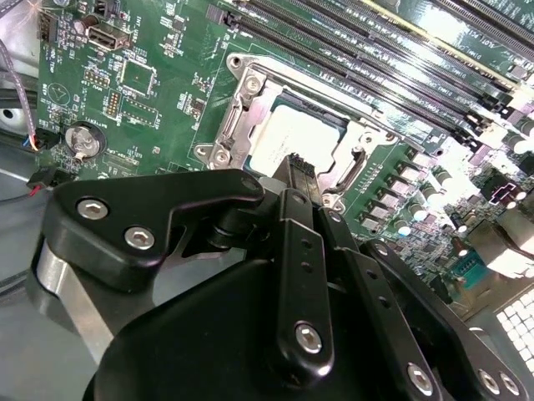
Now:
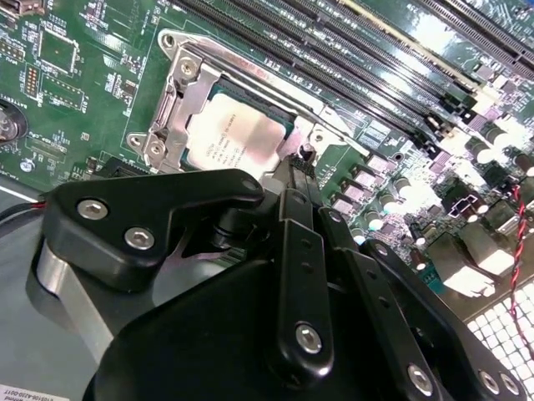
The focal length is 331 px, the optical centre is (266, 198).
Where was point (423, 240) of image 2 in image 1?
[465, 227]
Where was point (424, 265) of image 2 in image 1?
[465, 251]
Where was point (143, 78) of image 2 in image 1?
[211, 95]
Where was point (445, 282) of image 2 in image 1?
[488, 265]
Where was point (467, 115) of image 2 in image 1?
[505, 111]
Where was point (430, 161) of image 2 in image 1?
[469, 155]
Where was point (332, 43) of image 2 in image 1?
[380, 56]
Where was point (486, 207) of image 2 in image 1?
[523, 194]
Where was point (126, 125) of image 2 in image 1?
[193, 138]
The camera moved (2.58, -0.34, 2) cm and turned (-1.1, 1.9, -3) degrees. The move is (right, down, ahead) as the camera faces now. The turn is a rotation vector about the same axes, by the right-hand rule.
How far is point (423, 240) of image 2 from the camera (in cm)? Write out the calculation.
In image 1: (465, 227)
Lens distortion: small
With the camera's turn undone = (465, 227) rotated by (1.1, -1.9, 3) degrees = (448, 230)
Disparity in x = 448 - 423 = 25 px
Pixels from centre = 448 - 266 = 182 px
Depth = (focal length * move right - pixels from centre * move ahead) / disparity = (331 * 2.58 - 182 * 2) / 25 = (853.98 - 364) / 25 = 489.98 / 25 = 19.6 cm
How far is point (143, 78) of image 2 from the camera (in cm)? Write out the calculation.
In image 1: (211, 95)
Lens distortion: small
With the camera's turn undone = (211, 95) rotated by (1.1, -1.9, 3) degrees = (205, 84)
Disparity in x = 205 - 143 = 62 px
Pixels from centre = 205 - 266 = -61 px
Depth = (focal length * move right - pixels from centre * move ahead) / disparity = (331 * 2.58 - (-61) * 2) / 62 = (853.98 - (-122)) / 62 = 975.98 / 62 = 15.7 cm
